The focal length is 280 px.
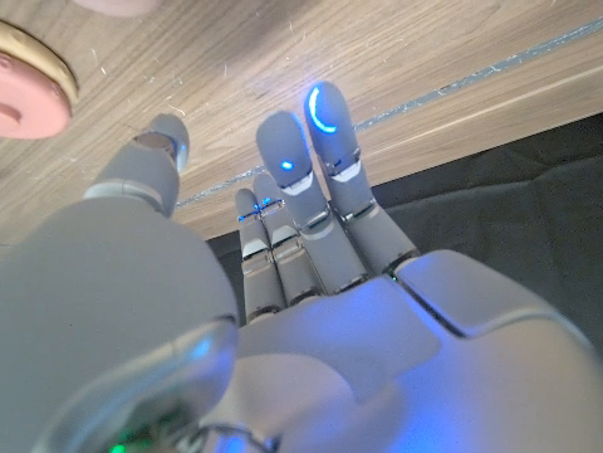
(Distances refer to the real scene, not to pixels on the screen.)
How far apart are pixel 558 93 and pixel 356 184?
1.448ft

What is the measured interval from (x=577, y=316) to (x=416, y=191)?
306mm

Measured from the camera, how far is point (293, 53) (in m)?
0.243

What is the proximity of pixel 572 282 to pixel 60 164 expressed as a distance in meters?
0.738

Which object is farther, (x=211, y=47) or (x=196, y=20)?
(x=211, y=47)

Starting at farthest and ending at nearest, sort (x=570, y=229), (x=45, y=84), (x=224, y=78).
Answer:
(x=570, y=229), (x=224, y=78), (x=45, y=84)

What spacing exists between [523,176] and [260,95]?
0.485m

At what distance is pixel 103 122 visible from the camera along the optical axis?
11.12 inches

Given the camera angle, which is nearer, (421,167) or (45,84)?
(45,84)

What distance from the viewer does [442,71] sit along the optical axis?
297mm

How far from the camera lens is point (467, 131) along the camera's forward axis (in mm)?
440

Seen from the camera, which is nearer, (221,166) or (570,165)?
(221,166)

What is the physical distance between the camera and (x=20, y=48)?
0.185m

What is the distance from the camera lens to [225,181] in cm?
46.3

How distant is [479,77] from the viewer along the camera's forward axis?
31.8cm

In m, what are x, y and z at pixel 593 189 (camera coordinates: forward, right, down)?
(0.455, 0.469, -0.054)

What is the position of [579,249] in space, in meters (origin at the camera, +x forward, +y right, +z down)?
(0.448, 0.442, 0.034)

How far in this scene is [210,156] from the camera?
380 millimetres

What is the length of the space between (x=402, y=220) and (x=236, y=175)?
1.118 ft

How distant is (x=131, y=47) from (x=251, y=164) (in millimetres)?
221

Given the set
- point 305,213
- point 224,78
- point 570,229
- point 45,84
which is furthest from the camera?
point 570,229

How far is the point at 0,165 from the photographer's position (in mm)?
320

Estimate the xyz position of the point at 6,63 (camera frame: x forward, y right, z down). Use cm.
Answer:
(17.9, -18.7, -9.5)
